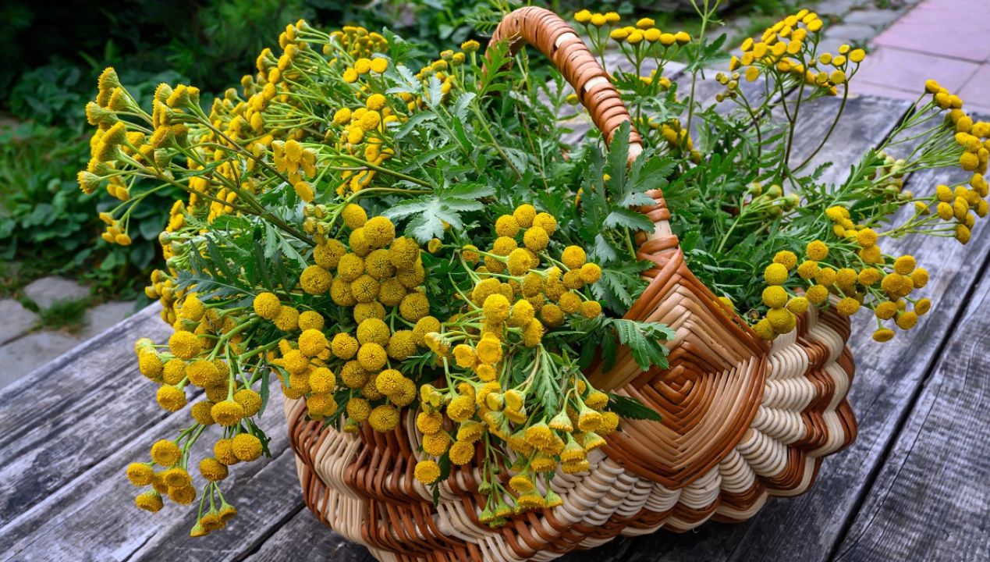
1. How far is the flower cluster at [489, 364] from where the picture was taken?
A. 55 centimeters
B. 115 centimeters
A
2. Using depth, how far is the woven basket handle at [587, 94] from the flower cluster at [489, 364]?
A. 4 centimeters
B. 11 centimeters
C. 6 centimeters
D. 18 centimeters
D
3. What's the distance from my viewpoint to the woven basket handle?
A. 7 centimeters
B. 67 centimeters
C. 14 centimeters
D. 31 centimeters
B
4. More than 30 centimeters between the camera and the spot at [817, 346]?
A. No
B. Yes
B
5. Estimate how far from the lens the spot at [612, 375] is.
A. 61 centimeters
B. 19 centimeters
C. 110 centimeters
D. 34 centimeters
A
